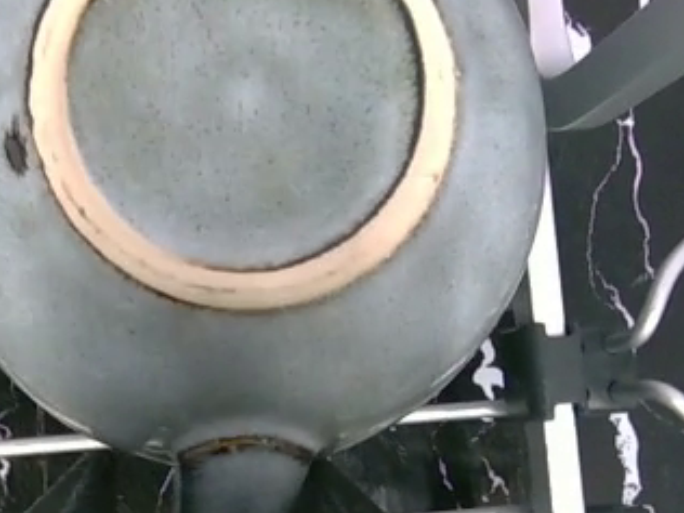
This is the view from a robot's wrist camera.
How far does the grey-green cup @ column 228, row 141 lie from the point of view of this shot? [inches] The depth is 4.3 in.
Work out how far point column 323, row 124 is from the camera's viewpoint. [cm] About 11.1 cm.
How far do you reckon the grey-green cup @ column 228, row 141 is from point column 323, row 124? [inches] About 0.5 in, straight-line.
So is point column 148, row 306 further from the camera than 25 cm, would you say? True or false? false
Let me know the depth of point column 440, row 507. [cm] Around 23.1 cm.
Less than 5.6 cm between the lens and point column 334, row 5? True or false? false
